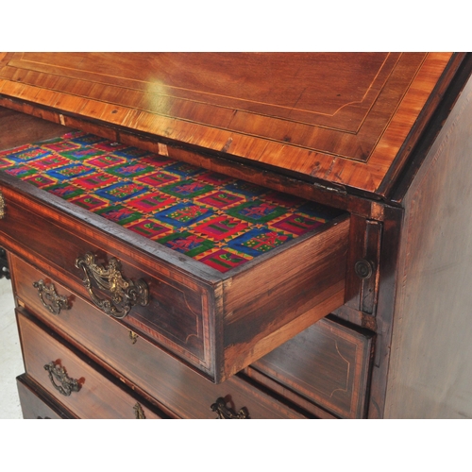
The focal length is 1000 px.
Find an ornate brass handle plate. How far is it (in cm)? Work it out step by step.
Pixel: (112, 286)
Edge pixels: (76, 260), (143, 306)
Size in pixels = √((143 - 76)² + (306 - 260)²) = 81 px
Physical size ≈ 10.5 cm
Distance from the camera = focal length · physical size / size in pixels = 1000 · 10.5 / 81 = 129.6 cm
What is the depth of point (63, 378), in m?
1.886
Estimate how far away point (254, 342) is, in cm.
122.6
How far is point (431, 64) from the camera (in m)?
1.285
